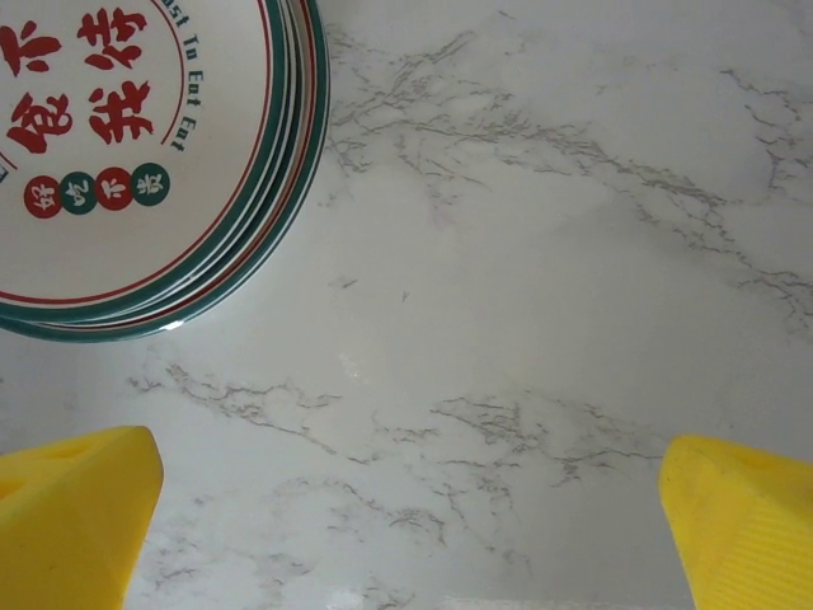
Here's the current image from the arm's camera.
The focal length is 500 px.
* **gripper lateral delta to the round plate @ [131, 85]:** 10.8 centimeters to the left.
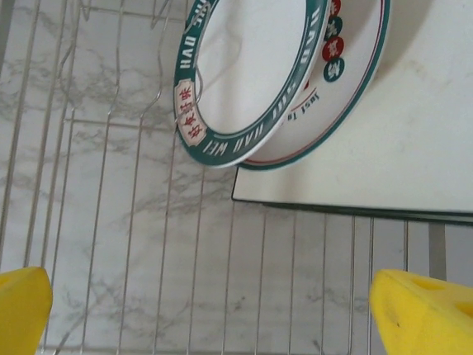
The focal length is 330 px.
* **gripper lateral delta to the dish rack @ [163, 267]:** 4.5 centimeters to the left.
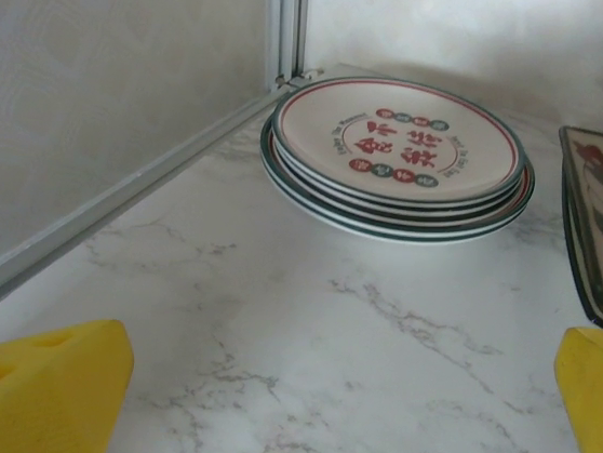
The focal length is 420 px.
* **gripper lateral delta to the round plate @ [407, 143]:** 4.5 centimeters to the right.
